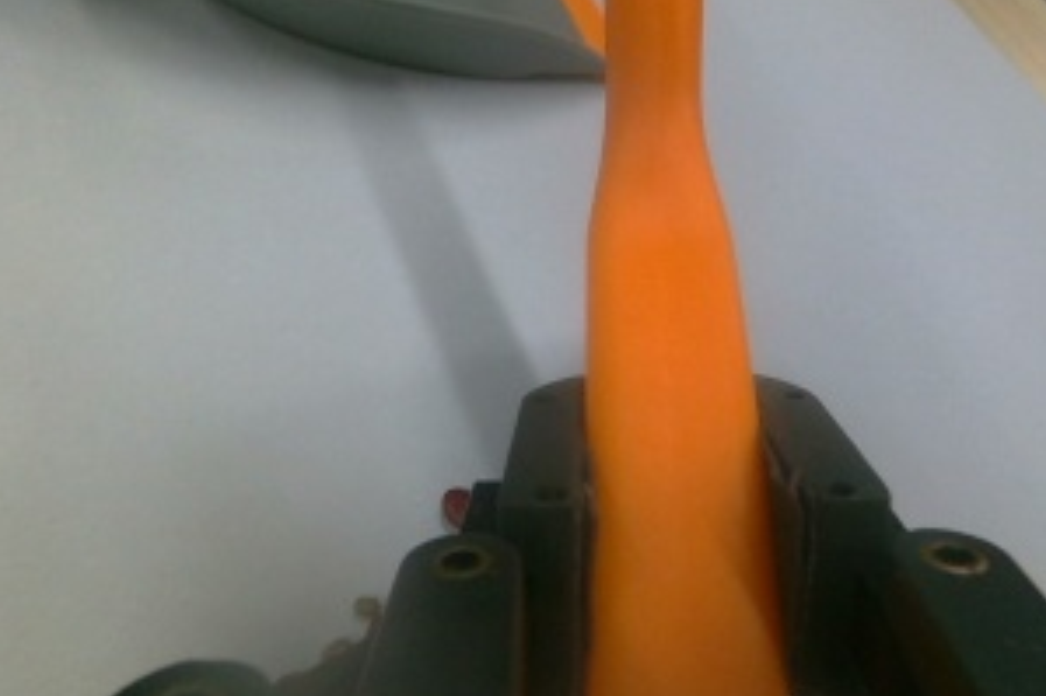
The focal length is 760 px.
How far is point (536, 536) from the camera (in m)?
0.08
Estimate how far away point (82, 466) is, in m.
0.14
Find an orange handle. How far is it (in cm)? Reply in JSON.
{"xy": [687, 694], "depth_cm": 7.5}
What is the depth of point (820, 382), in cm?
19.0
